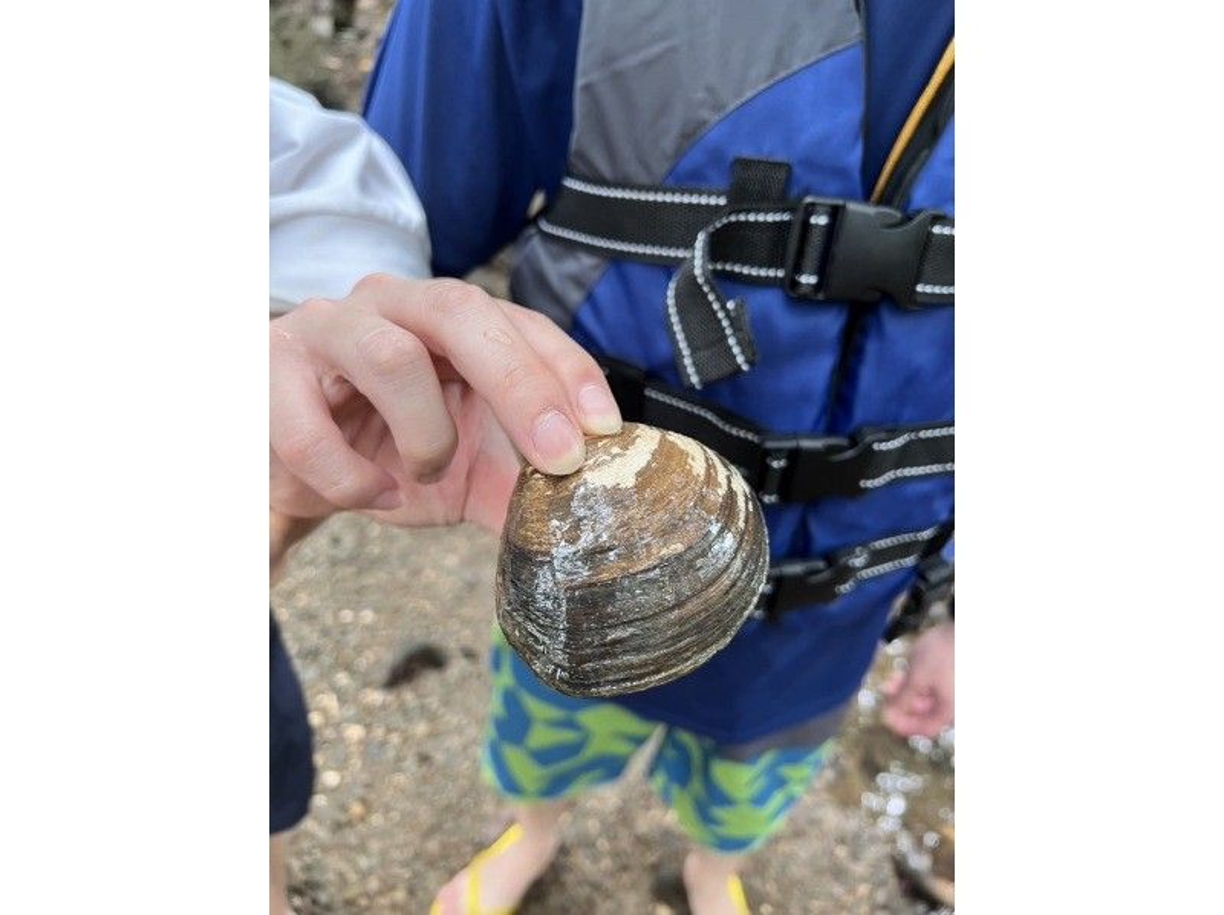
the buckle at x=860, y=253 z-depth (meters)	0.58
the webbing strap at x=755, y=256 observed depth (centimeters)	59
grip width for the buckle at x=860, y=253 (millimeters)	53
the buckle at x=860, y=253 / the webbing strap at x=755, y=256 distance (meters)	0.06
